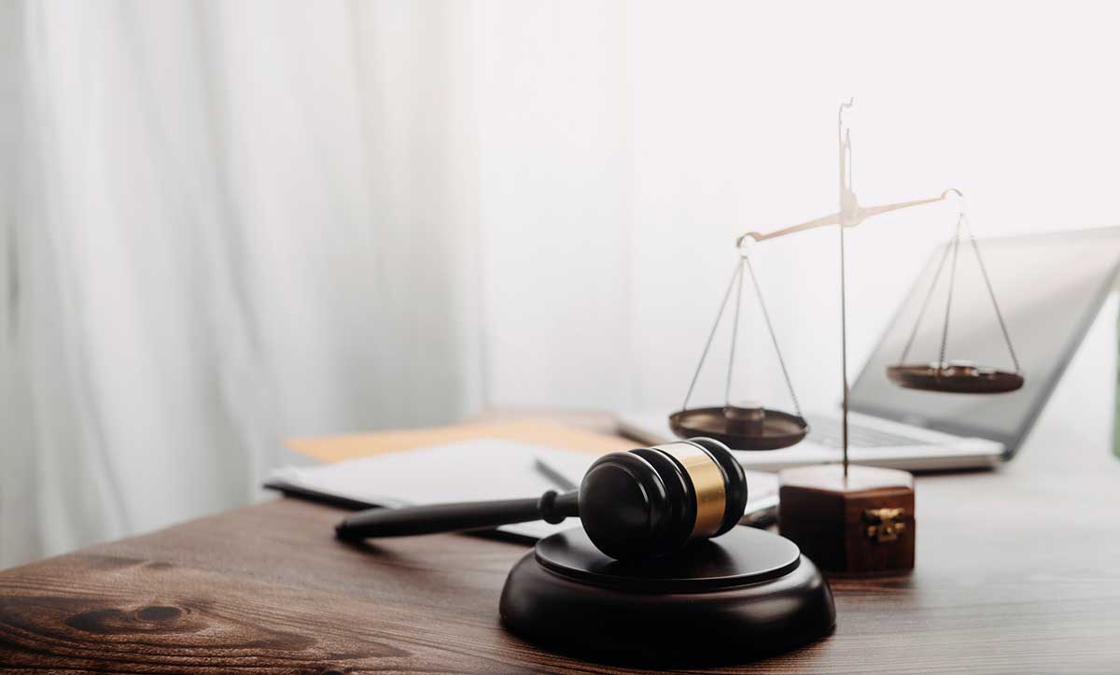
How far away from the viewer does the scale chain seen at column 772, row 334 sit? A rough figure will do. 54 cm.
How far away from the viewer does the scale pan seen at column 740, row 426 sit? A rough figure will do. 53 cm.
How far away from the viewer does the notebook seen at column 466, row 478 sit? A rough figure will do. 68 cm.
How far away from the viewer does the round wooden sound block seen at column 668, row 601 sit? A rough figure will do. 45 cm.
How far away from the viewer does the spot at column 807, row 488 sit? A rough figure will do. 54 cm.
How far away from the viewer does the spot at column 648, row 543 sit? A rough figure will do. 46 cm.
